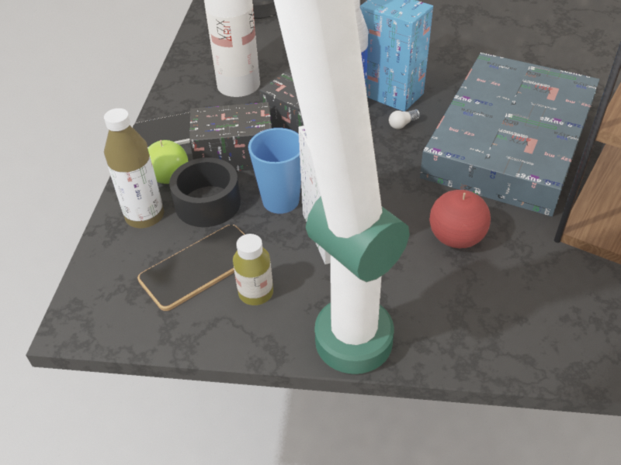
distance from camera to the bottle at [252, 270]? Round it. 0.82 metres
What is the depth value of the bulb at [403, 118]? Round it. 1.09 metres
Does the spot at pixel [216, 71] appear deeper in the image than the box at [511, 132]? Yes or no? Yes
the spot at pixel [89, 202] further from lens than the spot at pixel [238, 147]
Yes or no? Yes
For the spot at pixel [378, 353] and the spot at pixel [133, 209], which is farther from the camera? The spot at pixel [133, 209]
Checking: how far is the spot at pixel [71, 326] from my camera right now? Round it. 0.86 metres
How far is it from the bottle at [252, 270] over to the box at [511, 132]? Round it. 0.46 metres
